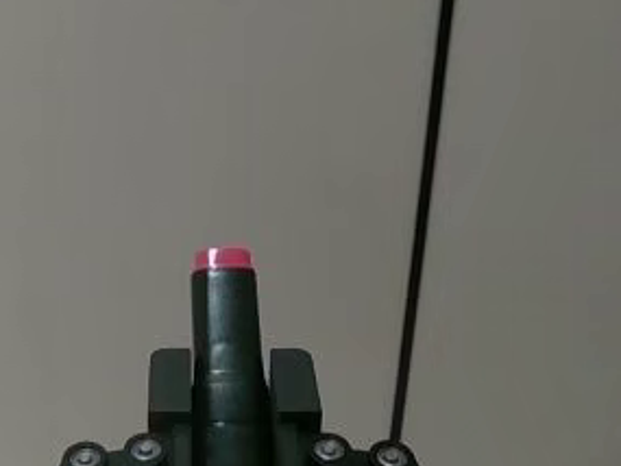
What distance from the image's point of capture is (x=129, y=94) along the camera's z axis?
263mm

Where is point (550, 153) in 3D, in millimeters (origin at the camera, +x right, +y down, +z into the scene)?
(70, -24, 267)

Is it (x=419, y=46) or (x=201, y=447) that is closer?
(x=201, y=447)

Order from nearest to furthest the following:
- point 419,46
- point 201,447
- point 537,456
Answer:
point 201,447, point 419,46, point 537,456

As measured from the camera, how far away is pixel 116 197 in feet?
0.92

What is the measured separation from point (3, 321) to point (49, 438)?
0.06m

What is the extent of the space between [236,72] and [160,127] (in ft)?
0.10

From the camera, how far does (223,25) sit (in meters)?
0.25

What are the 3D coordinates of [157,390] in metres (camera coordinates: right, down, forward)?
(-0.028, 0.029, 0.158)

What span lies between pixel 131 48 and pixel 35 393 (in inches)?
5.66

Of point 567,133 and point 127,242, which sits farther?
point 127,242

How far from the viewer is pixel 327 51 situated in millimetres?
255

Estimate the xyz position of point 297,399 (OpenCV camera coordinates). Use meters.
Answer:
(-0.003, 0.030, 0.160)

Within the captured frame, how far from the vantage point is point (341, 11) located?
0.818ft

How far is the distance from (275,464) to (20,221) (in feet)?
0.55

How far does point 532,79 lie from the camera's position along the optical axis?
257 millimetres

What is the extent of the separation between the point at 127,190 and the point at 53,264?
4.2cm

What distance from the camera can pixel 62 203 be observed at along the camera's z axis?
0.926ft

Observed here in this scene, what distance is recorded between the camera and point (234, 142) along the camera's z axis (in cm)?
27.0

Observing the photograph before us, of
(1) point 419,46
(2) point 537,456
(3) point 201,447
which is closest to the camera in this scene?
(3) point 201,447

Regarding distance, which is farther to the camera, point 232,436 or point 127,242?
point 127,242

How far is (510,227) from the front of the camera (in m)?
0.28

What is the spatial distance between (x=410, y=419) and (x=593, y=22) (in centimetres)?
14.9
